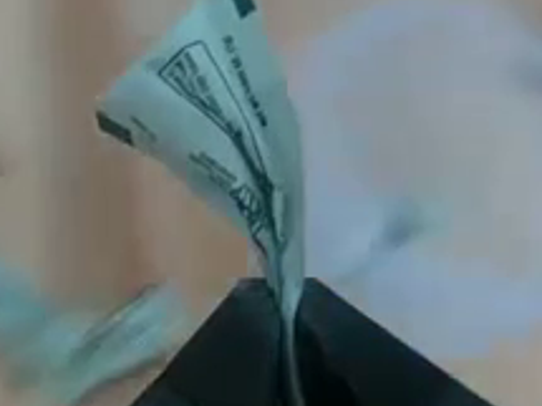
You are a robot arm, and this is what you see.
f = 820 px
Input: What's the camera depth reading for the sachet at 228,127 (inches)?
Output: 4.2
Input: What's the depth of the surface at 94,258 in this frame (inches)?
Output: 11.1
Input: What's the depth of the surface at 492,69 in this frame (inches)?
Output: 14.7
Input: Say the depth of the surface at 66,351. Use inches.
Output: 9.6
